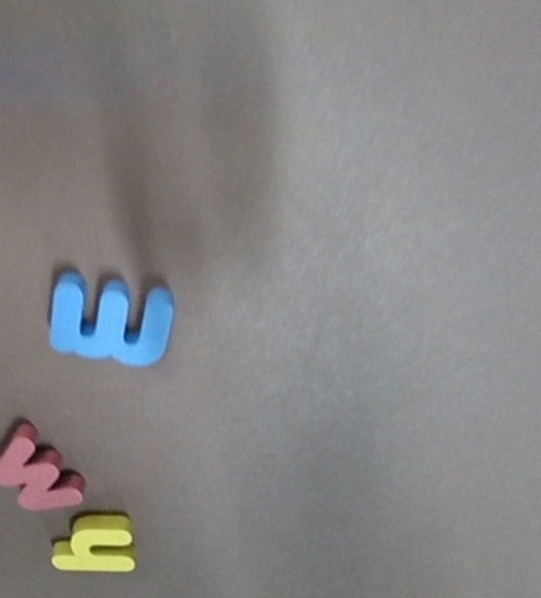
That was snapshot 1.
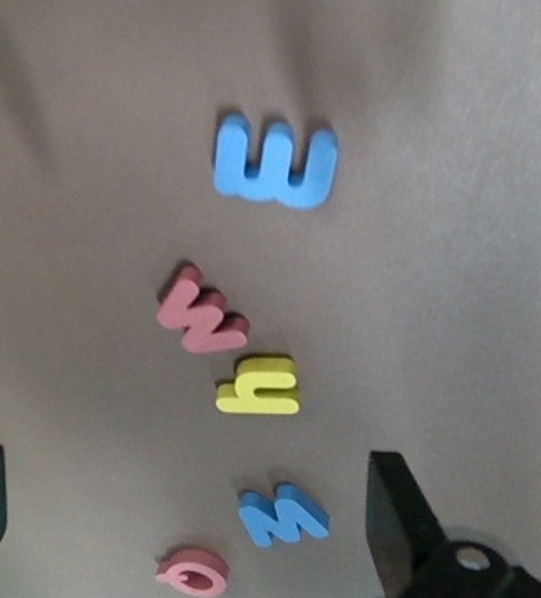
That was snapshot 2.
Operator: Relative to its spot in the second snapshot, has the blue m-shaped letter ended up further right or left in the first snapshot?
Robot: left
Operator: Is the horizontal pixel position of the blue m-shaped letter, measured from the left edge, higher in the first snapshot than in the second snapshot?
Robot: no
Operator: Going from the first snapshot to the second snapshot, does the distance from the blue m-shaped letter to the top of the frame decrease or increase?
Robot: decrease
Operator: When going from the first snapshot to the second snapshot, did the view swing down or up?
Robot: down
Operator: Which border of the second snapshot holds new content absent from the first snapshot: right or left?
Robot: left
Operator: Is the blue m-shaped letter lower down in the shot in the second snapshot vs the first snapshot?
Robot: no
